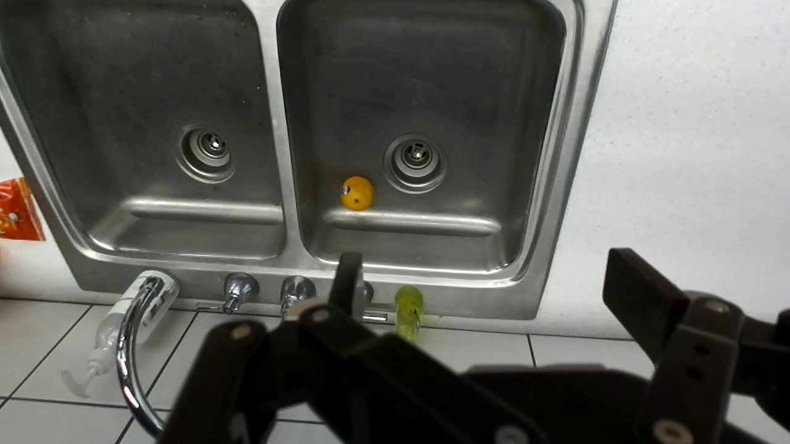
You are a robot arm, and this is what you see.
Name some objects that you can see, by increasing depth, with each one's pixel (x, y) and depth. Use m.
chrome faucet: [133, 391]; 0.457 m
clear soap pump bottle: [100, 361]; 0.648 m
orange snack packet: [19, 219]; 0.724 m
green bottle: [408, 299]; 0.763 m
stainless steel sink: [438, 142]; 0.766 m
yellow ball: [357, 192]; 0.767 m
chrome faucet: [294, 289]; 0.770 m
chrome faucet: [239, 287]; 0.777 m

